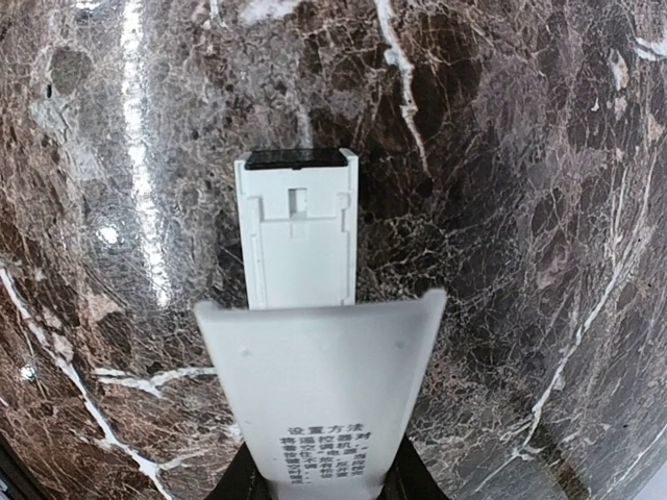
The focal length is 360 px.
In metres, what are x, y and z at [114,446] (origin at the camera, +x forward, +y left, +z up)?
(0.146, 0.110, -0.103)

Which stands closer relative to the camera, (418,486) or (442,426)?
(418,486)

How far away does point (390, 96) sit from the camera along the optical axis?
0.10 metres

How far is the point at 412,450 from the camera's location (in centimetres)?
7.5

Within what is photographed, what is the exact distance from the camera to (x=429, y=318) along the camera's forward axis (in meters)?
0.05

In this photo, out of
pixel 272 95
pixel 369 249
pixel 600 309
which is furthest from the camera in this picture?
pixel 600 309

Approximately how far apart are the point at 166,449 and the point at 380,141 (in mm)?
168

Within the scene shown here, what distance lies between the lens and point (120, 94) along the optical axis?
0.09 m

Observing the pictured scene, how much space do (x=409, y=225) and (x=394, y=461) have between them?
7.2cm

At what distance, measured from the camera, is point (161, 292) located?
115 mm

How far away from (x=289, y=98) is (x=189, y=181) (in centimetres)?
3.9

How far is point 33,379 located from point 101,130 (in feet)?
0.42

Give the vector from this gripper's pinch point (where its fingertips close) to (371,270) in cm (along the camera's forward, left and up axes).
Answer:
(2.5, -1.6, 4.5)

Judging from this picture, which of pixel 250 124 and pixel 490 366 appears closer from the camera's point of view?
pixel 250 124

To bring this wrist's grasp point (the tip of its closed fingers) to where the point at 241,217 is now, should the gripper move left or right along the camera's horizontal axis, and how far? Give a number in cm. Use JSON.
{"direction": "left", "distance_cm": 2.0}

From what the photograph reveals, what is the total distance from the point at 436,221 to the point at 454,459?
14.4cm

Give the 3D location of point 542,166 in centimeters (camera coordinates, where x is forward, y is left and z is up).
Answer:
(10.9, -7.8, 3.0)

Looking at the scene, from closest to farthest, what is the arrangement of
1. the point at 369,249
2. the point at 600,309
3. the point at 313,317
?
the point at 313,317 → the point at 369,249 → the point at 600,309

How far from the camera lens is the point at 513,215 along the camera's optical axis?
0.12 m

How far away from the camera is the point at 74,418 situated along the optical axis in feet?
0.45

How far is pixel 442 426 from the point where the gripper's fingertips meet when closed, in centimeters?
9.1

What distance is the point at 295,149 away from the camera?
0.10 m

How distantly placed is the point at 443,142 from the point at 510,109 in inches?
1.09

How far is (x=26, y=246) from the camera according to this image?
10.3 centimetres

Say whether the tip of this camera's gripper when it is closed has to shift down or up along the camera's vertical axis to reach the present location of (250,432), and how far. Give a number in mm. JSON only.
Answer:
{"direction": "up", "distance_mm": 18}

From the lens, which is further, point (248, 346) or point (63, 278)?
point (63, 278)

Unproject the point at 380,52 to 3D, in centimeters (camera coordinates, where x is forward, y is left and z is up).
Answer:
(9.3, -1.7, 5.8)
